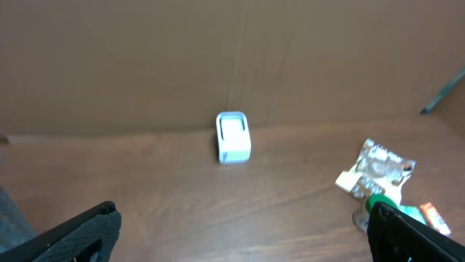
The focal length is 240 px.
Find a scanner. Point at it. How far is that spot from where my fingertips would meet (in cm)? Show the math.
Where the fingertips would meet: at (231, 215), depth ≈ 9.5 cm
Scanner: at (232, 136), depth ≈ 66.2 cm
Ahead = object depth − fingertip depth = 66.2 − 9.5 = 56.7 cm
Right of the fingertips ≈ -0.2 cm
Down from the fingertips ≈ -2.1 cm
Distance = √(ahead² + right² + down²) = √(56.7² + (-0.2)² + (-2.1)²) = 56.7 cm
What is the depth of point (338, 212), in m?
0.611
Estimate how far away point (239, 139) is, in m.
0.662
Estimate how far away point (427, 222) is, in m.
0.585
